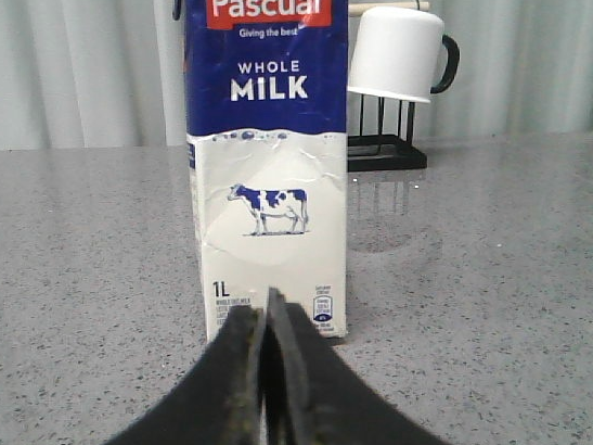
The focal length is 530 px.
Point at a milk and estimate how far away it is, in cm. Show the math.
Pixel: (267, 45)
Endpoints: (190, 159), (345, 159)
Apparent span = 345 - 190 = 155 px
Actual span ≈ 7.4 cm
Distance = focal length · actual span / apparent span = 530 · 7.4 / 155 = 25.3 cm
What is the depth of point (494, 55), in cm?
71.5
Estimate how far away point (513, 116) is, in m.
0.772
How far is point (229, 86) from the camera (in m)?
0.242
